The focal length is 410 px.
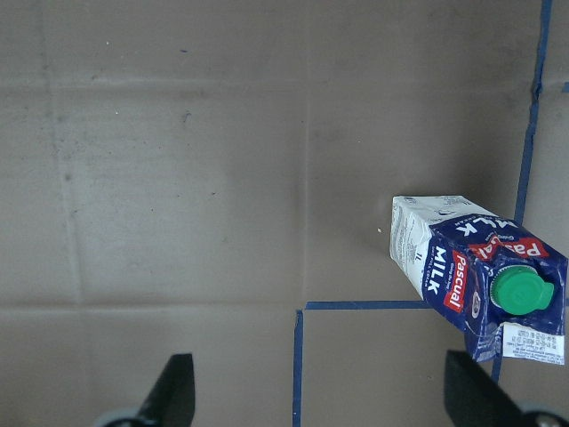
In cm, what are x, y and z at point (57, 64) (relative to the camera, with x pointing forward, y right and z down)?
(40.0, -22.2, -14.5)

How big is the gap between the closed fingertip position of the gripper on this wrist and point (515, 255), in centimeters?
18.0

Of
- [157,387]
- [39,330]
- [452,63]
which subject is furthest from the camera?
[39,330]

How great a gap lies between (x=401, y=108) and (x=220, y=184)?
0.200 m

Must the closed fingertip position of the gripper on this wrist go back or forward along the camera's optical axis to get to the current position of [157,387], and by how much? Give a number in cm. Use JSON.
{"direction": "back", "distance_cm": 3.8}

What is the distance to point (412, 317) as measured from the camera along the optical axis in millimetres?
472

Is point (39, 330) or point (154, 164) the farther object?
point (39, 330)

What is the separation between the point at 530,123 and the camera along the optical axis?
424 mm

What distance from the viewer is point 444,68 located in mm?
410

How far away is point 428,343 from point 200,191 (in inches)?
12.31

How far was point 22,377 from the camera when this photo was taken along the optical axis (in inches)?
18.85

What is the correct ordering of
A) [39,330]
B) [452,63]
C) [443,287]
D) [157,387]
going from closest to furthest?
[157,387]
[443,287]
[452,63]
[39,330]

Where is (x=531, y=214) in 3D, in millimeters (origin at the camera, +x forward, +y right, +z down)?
(447, 265, 1)

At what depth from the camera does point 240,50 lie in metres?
0.401

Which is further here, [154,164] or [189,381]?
[154,164]

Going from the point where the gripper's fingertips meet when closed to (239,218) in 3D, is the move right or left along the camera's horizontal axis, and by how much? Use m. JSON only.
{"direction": "left", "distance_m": 0.061}

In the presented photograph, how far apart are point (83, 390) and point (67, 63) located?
365mm

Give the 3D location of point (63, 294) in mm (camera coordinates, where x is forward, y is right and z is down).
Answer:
(455, -246, 89)

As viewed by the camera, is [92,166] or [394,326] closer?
[92,166]

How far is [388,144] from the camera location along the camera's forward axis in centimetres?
42.6

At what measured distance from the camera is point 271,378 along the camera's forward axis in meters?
0.486

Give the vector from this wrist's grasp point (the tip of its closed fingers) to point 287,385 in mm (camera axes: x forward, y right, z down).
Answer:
(328, -10, 146)

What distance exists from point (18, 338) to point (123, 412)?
148 millimetres

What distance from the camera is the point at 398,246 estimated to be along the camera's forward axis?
16.31 inches

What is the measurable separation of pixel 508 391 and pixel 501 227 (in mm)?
306

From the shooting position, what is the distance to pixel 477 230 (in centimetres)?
30.5

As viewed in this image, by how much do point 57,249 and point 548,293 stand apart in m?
0.451
